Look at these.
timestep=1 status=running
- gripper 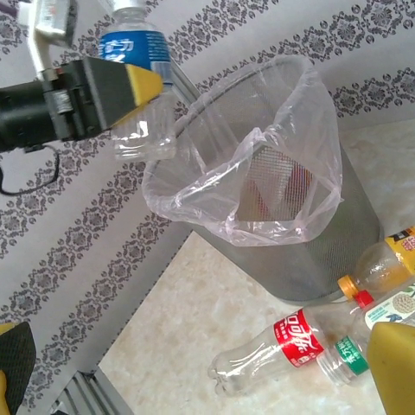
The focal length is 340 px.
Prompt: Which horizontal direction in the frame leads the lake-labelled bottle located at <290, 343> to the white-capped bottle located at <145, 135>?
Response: left

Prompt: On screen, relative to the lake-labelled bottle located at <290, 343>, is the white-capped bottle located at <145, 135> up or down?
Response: up

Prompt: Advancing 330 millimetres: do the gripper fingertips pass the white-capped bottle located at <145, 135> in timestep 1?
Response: yes

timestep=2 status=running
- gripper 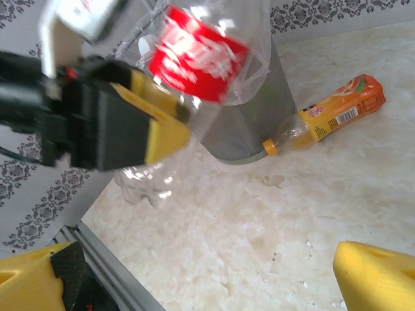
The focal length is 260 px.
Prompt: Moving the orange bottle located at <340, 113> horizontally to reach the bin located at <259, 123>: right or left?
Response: left

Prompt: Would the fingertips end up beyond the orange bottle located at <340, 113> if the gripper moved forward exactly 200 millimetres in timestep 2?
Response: no

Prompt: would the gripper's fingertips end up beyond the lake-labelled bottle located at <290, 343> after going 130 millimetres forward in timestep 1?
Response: no

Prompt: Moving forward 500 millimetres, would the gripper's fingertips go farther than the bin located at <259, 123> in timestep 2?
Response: yes

